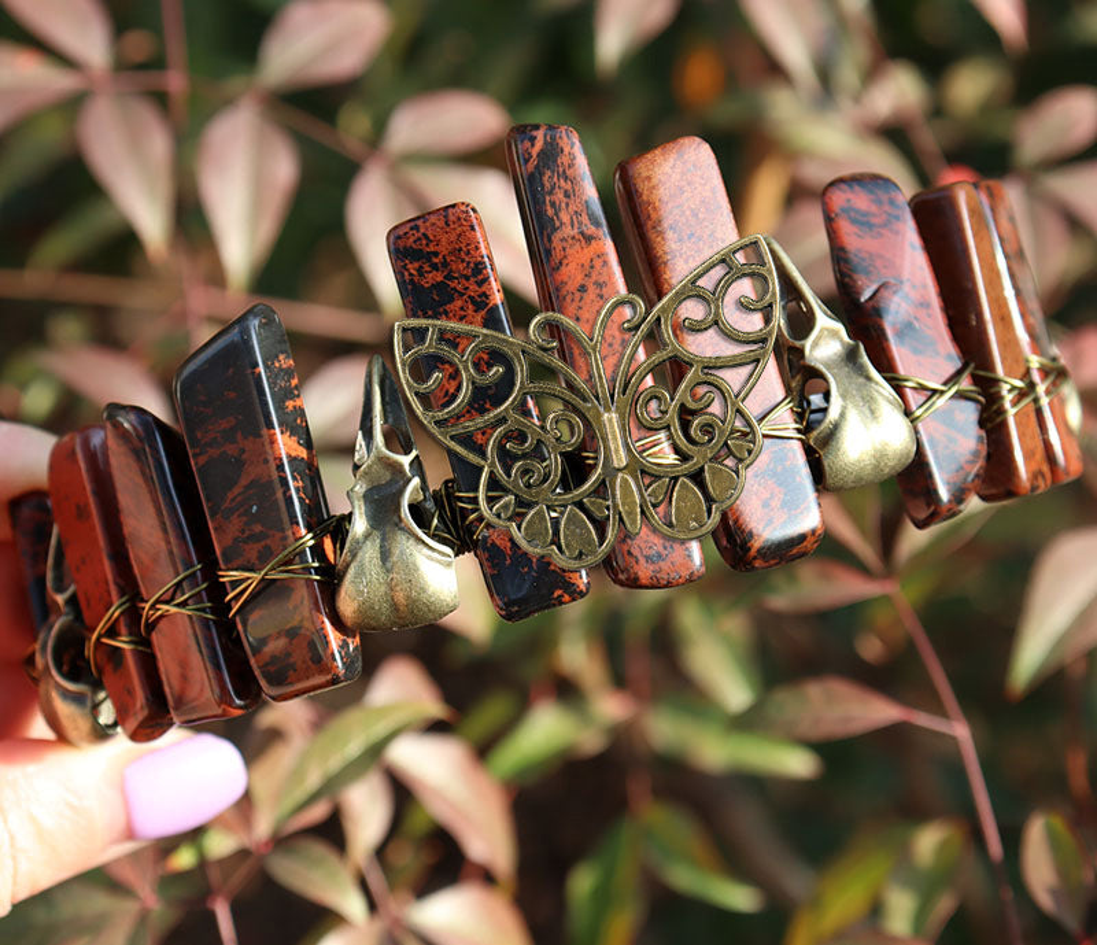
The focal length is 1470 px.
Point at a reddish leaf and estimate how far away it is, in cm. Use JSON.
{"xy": [246, 185], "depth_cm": 23.6}
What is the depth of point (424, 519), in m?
0.185
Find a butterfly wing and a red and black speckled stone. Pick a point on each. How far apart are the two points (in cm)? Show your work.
Butterfly wing: pixel (701, 387), depth ≈ 18.7 cm
Red and black speckled stone: pixel (582, 298), depth ≈ 18.5 cm
Gap in the image plane ≈ 1.9 cm
Depth gap = 18.7 - 18.5 = 0.2 cm
Straight-line distance = √(gap in the image plane² + depth gap²) = √(1.9² + 0.2²) = 1.9 cm
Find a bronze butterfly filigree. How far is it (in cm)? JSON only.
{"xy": [604, 420], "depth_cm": 18.4}
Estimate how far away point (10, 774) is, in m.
0.212
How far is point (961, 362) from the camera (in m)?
0.198
